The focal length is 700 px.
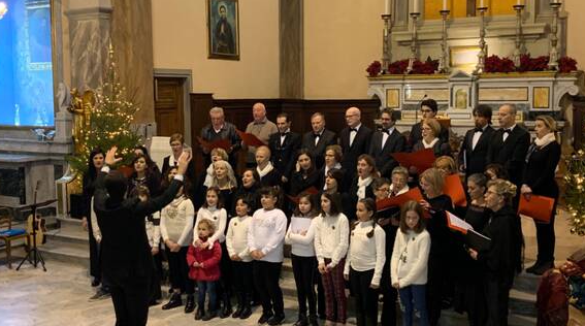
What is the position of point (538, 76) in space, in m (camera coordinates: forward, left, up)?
(10.48, -3.69, 1.30)

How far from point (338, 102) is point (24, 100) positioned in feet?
18.0

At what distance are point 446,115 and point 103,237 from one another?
7.45m

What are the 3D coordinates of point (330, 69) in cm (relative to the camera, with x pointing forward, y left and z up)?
(1324, -72, 177)

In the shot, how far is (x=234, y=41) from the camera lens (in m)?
12.1

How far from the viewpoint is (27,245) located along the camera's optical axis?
882cm

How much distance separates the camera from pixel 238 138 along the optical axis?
827 centimetres

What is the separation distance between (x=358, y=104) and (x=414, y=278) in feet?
24.6

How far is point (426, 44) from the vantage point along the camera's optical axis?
40.0 feet

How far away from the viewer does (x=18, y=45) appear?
11466 millimetres

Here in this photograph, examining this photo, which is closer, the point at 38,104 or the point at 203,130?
the point at 203,130

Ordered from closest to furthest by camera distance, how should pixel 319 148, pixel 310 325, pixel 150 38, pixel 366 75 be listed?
pixel 310 325 < pixel 319 148 < pixel 150 38 < pixel 366 75

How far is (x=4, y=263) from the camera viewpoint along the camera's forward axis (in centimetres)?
888

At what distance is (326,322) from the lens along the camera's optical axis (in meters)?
6.14

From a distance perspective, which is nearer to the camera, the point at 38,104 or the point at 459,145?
the point at 459,145

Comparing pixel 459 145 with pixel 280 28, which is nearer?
pixel 459 145

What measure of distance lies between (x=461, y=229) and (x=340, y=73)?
8.32 metres

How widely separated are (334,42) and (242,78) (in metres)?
2.01

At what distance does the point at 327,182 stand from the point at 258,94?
6747 millimetres

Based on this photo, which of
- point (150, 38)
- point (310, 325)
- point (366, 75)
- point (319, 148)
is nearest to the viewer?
point (310, 325)

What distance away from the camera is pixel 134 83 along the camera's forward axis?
1017cm

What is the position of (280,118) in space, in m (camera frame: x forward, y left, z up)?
(7.78, 0.14, 0.50)

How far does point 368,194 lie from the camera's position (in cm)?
623
